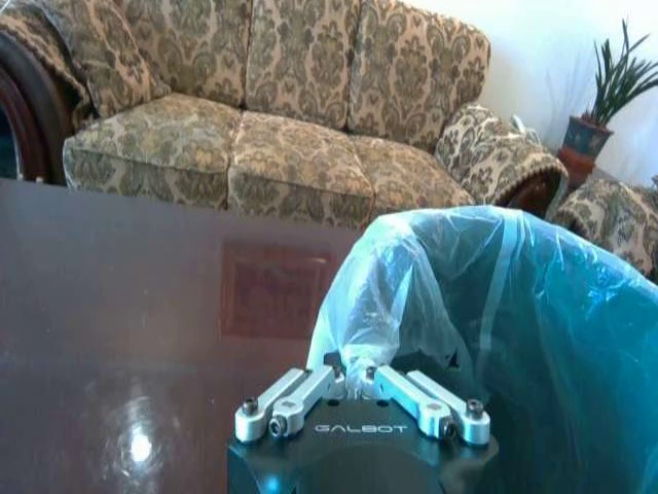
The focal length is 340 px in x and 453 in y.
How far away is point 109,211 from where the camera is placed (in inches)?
30.20

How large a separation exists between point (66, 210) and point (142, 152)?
0.433 m

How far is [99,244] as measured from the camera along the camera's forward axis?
67.4cm

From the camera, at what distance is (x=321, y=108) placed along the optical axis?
1693 mm

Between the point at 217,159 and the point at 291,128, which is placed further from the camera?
the point at 291,128

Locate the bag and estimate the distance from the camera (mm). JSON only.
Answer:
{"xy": [483, 308], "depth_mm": 292}

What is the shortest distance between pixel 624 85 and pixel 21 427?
2908mm

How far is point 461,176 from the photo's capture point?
1.613m

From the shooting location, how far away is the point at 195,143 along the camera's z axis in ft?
3.950

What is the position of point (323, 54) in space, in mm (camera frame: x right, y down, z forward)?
(-50, -720, 1649)

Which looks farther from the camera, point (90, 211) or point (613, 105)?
point (613, 105)

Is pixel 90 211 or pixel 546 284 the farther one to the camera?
pixel 90 211

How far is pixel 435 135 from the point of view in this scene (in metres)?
1.834

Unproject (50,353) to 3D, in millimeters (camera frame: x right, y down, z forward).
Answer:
(-409, 115, 478)

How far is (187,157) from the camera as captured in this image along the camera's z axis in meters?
1.157

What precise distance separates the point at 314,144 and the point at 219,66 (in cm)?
55.6

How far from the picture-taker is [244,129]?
1.427 m

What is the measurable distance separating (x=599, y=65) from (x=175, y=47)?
2648 millimetres
